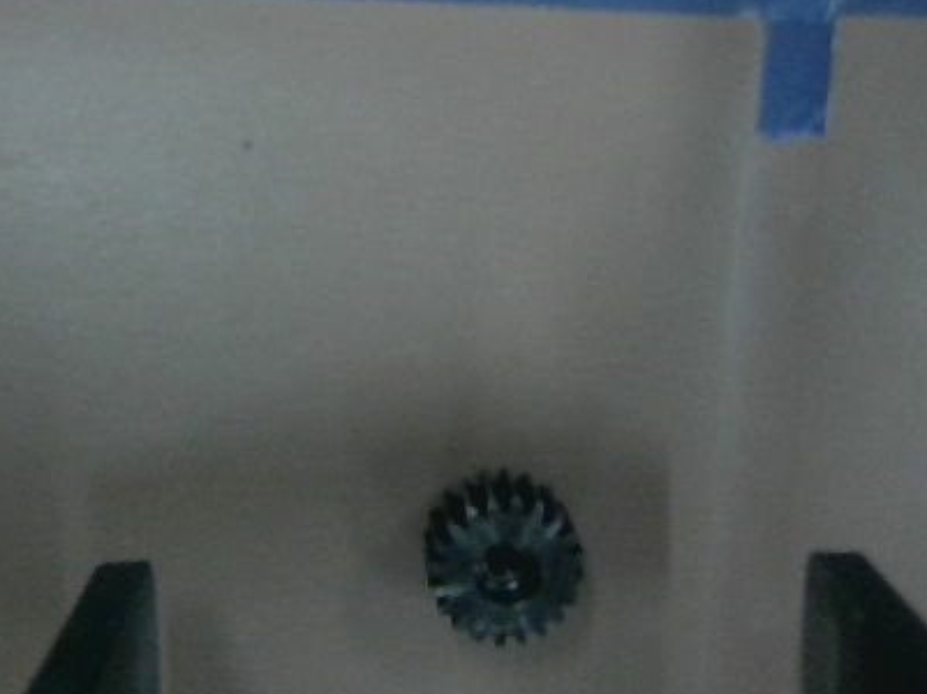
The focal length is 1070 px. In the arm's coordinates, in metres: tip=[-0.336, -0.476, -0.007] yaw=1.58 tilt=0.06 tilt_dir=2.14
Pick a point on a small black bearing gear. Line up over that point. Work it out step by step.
Small black bearing gear: at (505, 556)
Where the gripper would land: (473, 581)
Offset right in the picture ≈ 0.004 m
Offset up in the picture ≈ 0.006 m
Picture right, in the arm's axes = (cos(yaw), sin(yaw)) = (cos(1.58), sin(1.58)) = (-0.009, 1.000)
Picture up, in the arm's axes = (-sin(yaw), cos(yaw)) = (-1.000, -0.009)
Move = offset right × picture right + offset up × picture up = 0.004 × (-0.009, 1.000) + 0.006 × (-1.000, -0.009) = (-0.006, 0.004) m
Goal = tip + move = (-0.336, -0.476) + (-0.006, 0.004) = (-0.342, -0.472) m
Length of the move = √((-0.006)² + 0.004²) = 0.007 m
Lined up already (within 0.02 m)? 0.007 < 0.02, so yes
